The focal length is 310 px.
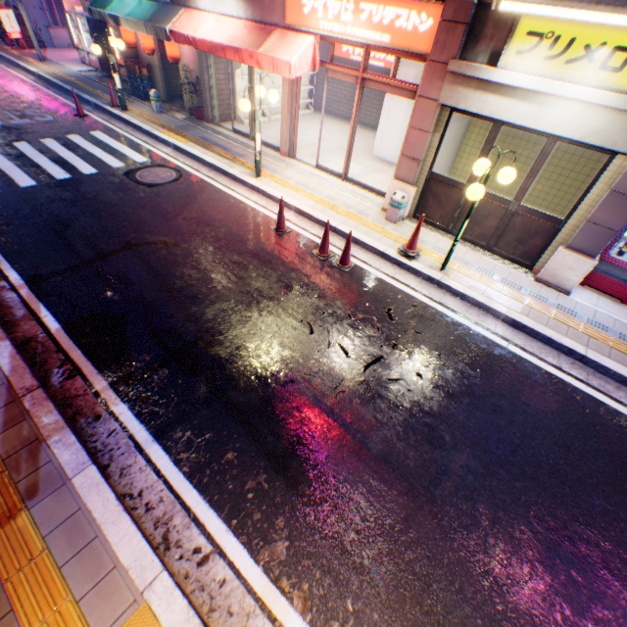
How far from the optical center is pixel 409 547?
3385 millimetres

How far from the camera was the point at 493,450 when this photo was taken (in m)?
4.27

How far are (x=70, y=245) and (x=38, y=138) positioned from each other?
21.9 feet

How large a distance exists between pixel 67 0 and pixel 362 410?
28.2 m

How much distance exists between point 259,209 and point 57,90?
1331cm

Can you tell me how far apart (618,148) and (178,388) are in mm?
7898

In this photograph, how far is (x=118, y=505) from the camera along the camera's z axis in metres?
3.19

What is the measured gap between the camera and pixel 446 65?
6109mm

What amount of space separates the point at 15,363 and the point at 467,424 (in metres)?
6.25

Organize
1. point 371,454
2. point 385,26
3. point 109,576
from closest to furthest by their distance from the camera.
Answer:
1. point 109,576
2. point 371,454
3. point 385,26

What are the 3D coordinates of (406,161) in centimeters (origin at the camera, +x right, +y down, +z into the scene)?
(221, -364, 748)

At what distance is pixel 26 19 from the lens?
15.1 m

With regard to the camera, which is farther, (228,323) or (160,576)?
(228,323)

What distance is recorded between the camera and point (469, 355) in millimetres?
5445

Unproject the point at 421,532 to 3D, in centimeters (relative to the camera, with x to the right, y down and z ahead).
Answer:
(121, 244, 349)

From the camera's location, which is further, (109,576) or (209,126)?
(209,126)

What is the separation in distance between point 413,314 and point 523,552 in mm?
3672

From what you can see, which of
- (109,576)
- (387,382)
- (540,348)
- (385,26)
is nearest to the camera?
(109,576)

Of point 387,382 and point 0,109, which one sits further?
point 0,109

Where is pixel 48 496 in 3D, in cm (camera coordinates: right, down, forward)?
(-269, 185, 318)

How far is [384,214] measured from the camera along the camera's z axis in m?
8.42

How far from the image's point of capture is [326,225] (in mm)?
6605

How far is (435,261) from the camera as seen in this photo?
7.05 metres
